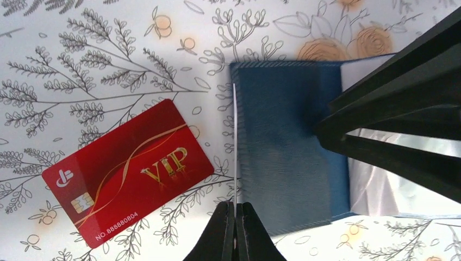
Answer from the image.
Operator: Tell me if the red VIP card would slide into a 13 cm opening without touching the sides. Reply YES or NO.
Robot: YES
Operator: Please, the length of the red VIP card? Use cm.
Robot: about 8.5 cm
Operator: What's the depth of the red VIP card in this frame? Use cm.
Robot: about 13.8 cm
